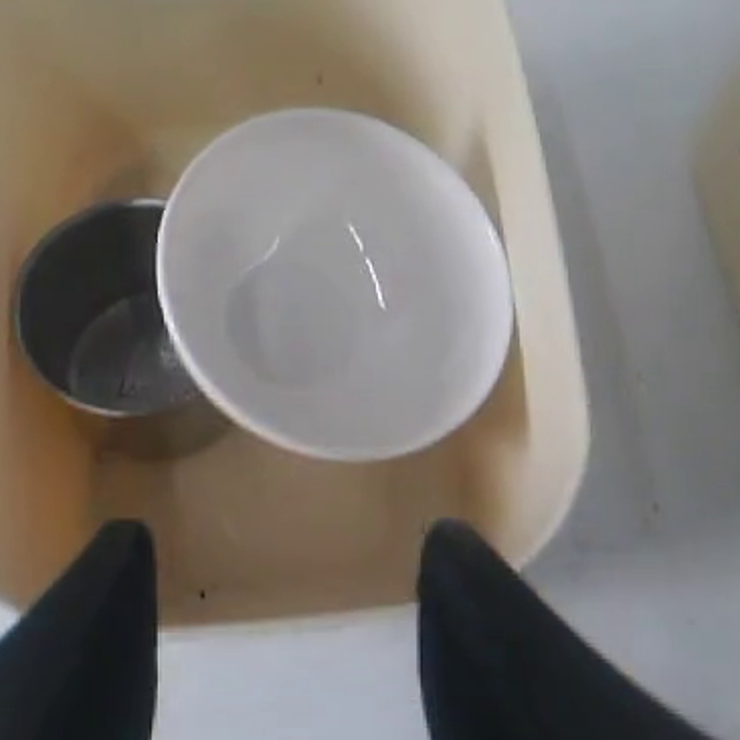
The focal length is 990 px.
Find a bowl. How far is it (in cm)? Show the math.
Pixel: (334, 282)
Edge pixels: (156, 286), (510, 286)
Apparent size = 510 - 156 = 354 px
Actual size ≈ 11.0 cm
Distance = focal length · actual size / apparent size = 990 · 11.0 / 354 = 30.8 cm
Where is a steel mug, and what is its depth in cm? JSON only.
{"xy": [102, 320], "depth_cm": 41.4}
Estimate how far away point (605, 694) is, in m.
0.08
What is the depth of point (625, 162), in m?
0.46
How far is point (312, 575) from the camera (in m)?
0.39
